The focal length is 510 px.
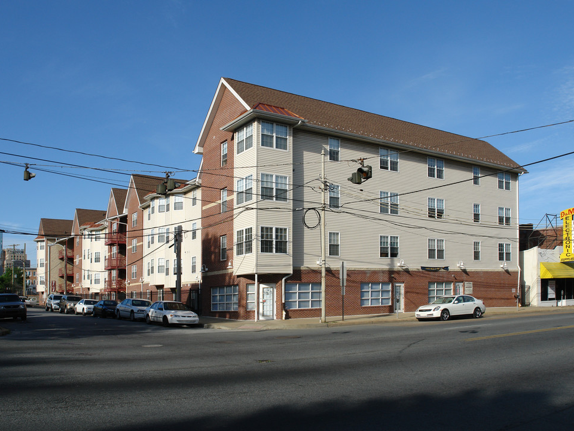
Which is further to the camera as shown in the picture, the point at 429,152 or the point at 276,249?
the point at 429,152

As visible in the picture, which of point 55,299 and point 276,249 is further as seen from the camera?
point 55,299

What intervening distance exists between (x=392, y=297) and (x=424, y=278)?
143 inches

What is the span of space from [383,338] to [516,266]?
3086 centimetres

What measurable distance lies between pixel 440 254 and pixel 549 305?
44.1ft

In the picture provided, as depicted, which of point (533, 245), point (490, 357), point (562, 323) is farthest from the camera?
point (533, 245)

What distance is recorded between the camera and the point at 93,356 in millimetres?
13650

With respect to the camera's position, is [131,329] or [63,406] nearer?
[63,406]

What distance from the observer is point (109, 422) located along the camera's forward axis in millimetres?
6989

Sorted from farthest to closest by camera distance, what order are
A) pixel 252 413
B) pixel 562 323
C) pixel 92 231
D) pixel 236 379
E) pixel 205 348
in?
pixel 92 231, pixel 562 323, pixel 205 348, pixel 236 379, pixel 252 413

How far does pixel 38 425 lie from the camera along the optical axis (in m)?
6.80

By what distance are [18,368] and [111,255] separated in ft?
169

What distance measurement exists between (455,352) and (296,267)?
1811 cm

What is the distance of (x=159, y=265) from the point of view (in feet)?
157

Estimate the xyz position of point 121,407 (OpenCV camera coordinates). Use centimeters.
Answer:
(-252, 291, 782)

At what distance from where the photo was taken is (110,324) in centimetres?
2964

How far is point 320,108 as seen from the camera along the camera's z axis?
36252 millimetres

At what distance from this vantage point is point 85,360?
12760 millimetres

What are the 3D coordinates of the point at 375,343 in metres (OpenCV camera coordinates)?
(2.79, 4.03, 16.27)

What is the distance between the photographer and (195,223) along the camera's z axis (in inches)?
1595

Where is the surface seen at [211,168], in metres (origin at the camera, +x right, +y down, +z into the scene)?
(-5.38, -3.34, 36.62)

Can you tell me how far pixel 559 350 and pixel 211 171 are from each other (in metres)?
26.7

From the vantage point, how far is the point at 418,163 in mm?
38605
